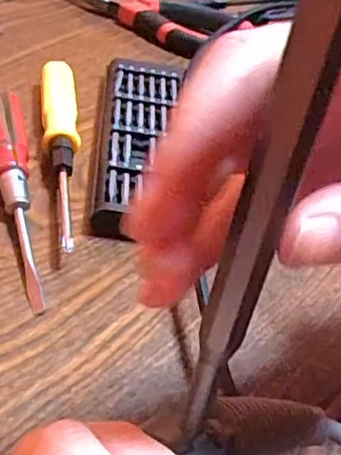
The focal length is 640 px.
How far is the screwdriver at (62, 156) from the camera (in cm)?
34.6
